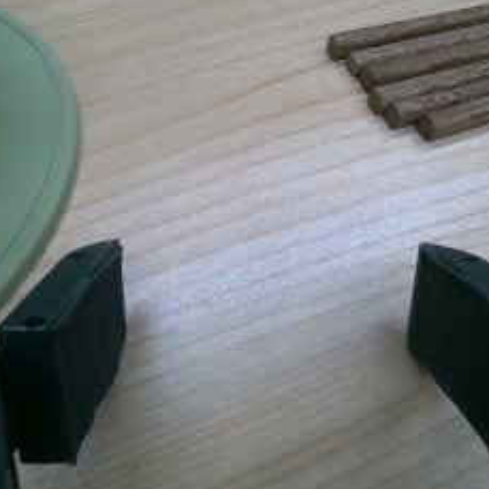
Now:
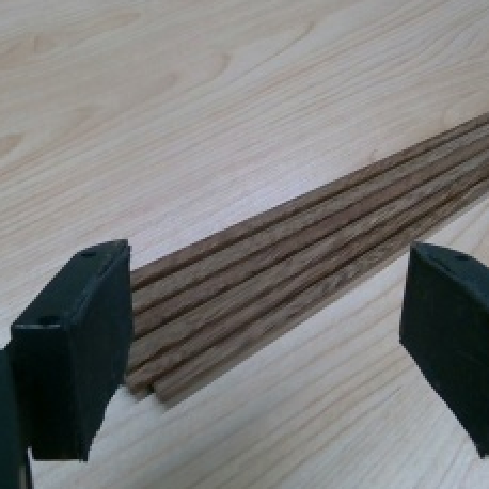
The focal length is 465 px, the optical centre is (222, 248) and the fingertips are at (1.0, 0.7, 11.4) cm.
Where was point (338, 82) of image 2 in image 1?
out of view
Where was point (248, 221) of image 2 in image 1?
out of view
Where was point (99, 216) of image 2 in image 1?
out of view
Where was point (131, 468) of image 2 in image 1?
[394, 189]
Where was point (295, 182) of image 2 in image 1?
out of view
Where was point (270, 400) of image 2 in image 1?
out of view
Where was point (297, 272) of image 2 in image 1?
out of view
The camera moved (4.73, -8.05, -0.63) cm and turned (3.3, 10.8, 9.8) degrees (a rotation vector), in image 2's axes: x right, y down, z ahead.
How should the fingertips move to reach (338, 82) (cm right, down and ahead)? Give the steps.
Match in image 1: out of view, so can't triangulate
Estimated depth ≈ 24.7 cm
Right of the camera = (x - centre x) × depth / focal length = (338 - 222) × 24.7 / 465 = 6.2 cm
Down from the camera = (y - centre y) × depth / focal length = (82 - 248) × 24.7 / 465 = -8.8 cm
Offset = (right, down, depth) - fingertips = (6.2, -8.8, 24.7) - (1.0, 0.7, 11.4) = (5.2, -9.5, 13.3) cm
Between the fingers? no
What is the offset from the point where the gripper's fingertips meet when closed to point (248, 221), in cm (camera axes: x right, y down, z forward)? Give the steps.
Match in image 1: out of view, so can't triangulate
Estimated depth ≈ 18.8 cm
Right of the camera = (x - centre x) × depth / focal length = (248 - 222) × 18.8 / 465 = 1.1 cm
Down from the camera = (y - centre y) × depth / focal length = (221 - 248) × 18.8 / 465 = -1.1 cm
Offset = (right, down, depth) - fingertips = (1.1, -1.1, 18.8) - (1.0, 0.7, 11.4) = (0.1, -1.8, 7.4) cm
Between the fingers? no
